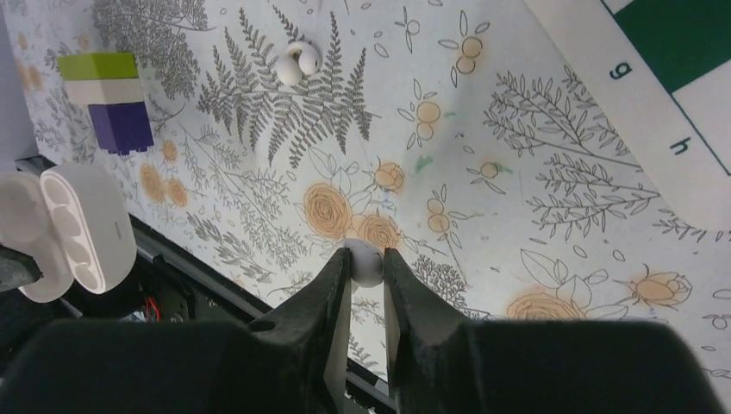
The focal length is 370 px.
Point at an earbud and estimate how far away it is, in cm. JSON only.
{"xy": [297, 64], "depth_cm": 21.9}
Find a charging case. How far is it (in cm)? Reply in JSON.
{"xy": [65, 217], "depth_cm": 16.7}
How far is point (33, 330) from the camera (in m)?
0.322
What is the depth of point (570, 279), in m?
0.182
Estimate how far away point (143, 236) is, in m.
0.416
